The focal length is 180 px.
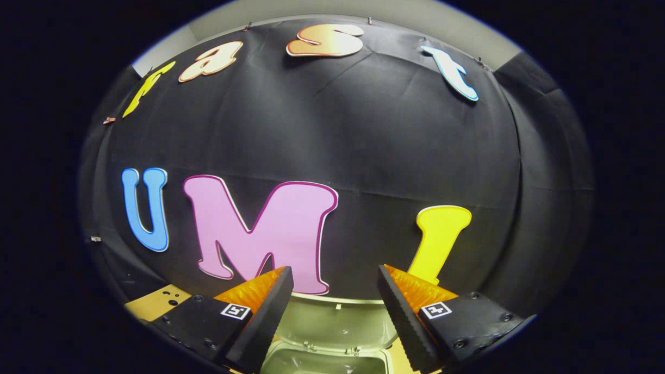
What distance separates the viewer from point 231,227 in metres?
0.298

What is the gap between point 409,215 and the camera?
1.014 ft

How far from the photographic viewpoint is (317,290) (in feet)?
1.056

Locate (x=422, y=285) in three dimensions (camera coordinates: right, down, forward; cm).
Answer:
(6.3, 7.8, 9.1)

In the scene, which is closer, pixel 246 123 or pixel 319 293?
pixel 246 123

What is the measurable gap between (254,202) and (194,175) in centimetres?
16.6

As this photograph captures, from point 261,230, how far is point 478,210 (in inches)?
19.79

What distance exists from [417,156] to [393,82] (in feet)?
0.667

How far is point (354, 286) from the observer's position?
1.071 feet

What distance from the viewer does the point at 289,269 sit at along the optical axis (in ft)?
0.442

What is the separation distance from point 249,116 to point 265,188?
0.556 feet

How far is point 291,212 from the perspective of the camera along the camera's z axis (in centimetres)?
29.8

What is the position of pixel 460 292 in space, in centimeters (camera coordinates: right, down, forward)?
(43.2, 40.0, 35.4)

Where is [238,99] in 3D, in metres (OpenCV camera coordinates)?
(-0.203, -0.218, 0.291)

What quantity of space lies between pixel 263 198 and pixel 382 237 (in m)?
0.238

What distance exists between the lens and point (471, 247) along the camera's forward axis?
331 mm

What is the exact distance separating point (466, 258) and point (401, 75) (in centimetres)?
56.6

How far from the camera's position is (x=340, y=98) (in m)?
0.303

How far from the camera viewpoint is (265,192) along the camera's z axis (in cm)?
29.7
